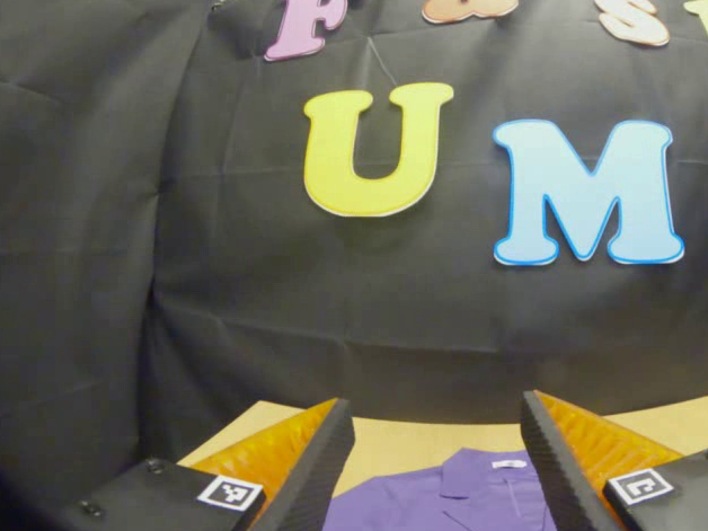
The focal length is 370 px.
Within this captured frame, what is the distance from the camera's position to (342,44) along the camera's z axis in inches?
33.78

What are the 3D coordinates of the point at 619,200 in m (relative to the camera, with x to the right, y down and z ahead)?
(0.504, -0.137, 0.544)

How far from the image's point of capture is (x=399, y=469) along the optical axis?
52.0 centimetres

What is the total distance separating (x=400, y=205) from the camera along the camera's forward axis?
0.742 metres

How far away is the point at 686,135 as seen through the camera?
47.6cm

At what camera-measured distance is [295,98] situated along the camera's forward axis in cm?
87.9

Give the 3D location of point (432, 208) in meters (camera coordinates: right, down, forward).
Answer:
(0.158, -0.133, 0.712)

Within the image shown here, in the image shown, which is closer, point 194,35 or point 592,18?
point 592,18

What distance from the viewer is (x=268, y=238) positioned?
85.9 centimetres

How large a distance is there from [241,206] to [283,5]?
2.810ft

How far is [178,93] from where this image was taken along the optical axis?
1060 millimetres

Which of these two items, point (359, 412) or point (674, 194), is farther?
point (359, 412)

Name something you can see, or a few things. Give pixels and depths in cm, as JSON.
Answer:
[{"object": "collar", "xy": [490, 483], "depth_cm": 44.8}]

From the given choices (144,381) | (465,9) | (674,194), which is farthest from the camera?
(144,381)

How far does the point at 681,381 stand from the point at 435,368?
57.8 centimetres

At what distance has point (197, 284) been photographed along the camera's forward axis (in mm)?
942

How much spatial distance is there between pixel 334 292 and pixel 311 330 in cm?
11.5

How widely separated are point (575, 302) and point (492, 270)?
18.2 cm
